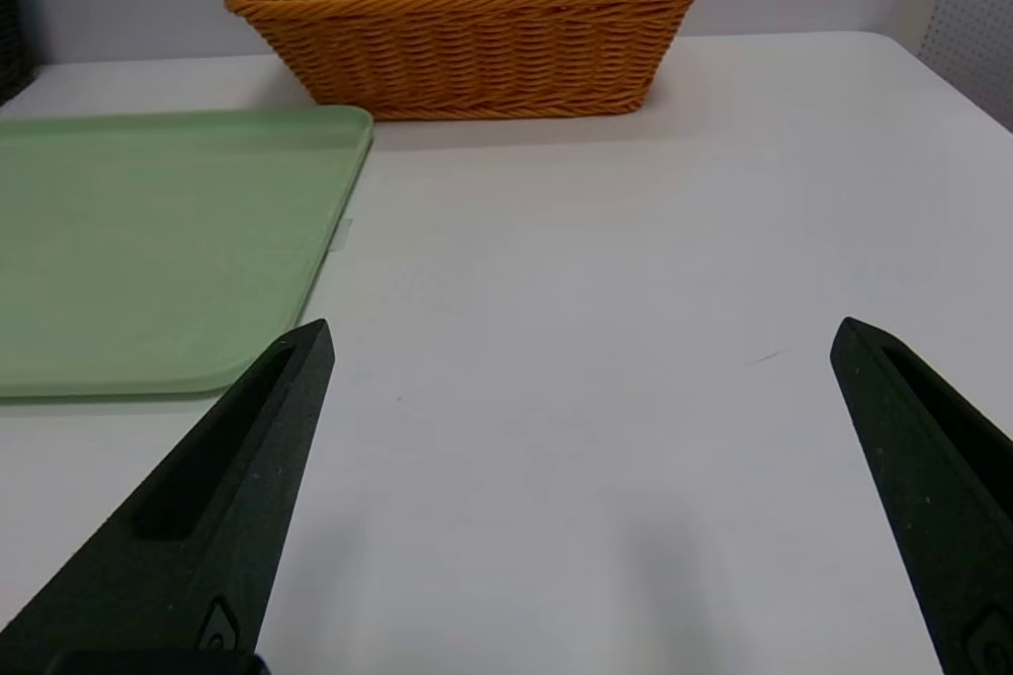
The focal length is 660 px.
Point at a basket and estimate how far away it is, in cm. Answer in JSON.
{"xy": [412, 59], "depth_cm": 41.1}
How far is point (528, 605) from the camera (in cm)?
18.4
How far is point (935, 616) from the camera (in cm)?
9.2
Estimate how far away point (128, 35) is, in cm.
57.2
